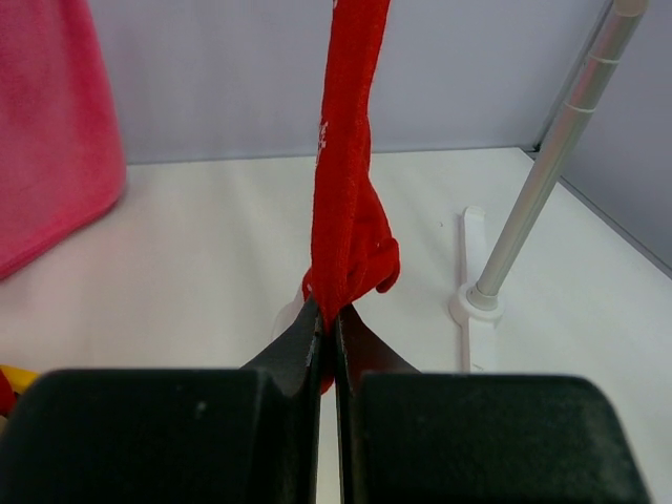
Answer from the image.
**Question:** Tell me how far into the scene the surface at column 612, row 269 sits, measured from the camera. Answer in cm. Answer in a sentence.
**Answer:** The distance from the camera to the surface at column 612, row 269 is 58.3 cm.

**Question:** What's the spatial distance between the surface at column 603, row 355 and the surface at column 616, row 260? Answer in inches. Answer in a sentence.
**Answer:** The distance separating the surface at column 603, row 355 and the surface at column 616, row 260 is roughly 8.0 in.

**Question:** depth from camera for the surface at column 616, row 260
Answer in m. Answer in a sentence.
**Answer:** In this image, the depth of the surface at column 616, row 260 is roughly 0.599 m.

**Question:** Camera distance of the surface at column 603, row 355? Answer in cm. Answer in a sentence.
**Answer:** The camera is separated from the surface at column 603, row 355 by 46.4 cm.

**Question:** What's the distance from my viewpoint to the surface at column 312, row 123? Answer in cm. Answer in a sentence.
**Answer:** The distance between the lens and the surface at column 312, row 123 is 67.8 cm.

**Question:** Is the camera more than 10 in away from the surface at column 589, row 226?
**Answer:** Yep

